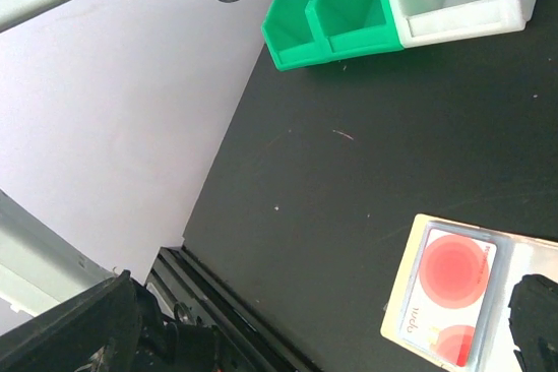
**Question:** If the gripper visits the card at pixel [444, 297] and then comes home, is the homeward part of the trip rightward as seen from the wrist camera?
a: no
b: yes
**Answer:** a

**Question:** If the camera pans right, will the tan bifold wallet drift toward the middle of the frame?
a: no
b: yes
**Answer:** b

**Question:** Dragging the tan bifold wallet to the right in the image: away from the centre or toward the centre?
a: away from the centre
b: toward the centre
**Answer:** a

**Question:** If the gripper's shell got scuffed by the card at pixel [444, 297], which side, left or right in the camera's view, would the scuff most likely be on?
a: left
b: right
**Answer:** b

